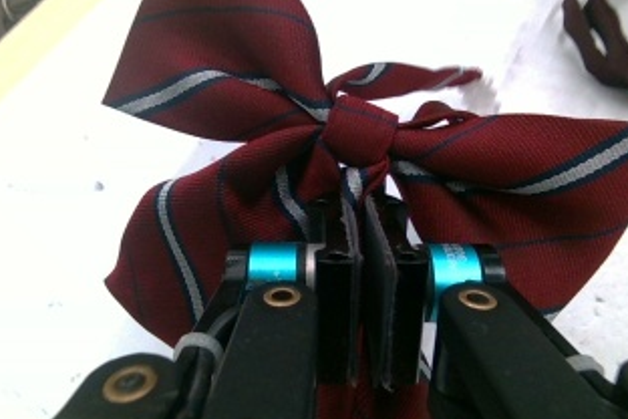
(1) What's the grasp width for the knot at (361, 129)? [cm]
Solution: 1.3 centimeters
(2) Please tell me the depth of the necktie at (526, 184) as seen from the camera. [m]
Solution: 0.082 meters
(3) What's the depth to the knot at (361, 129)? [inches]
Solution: 3.3 inches
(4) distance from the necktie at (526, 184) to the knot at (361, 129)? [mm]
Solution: 33 millimeters
